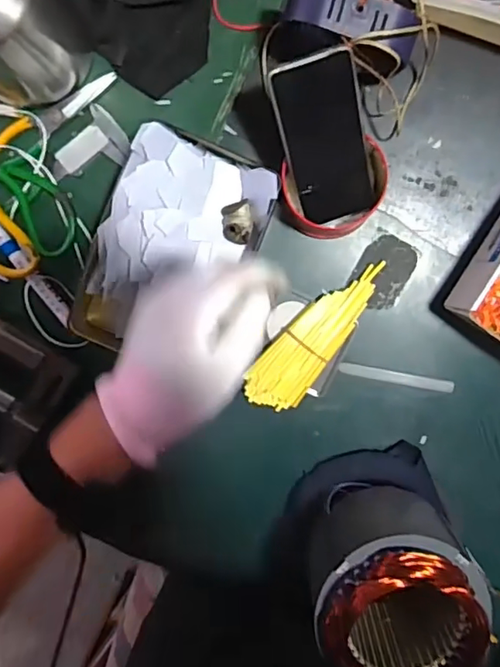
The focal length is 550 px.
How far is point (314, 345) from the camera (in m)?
0.573
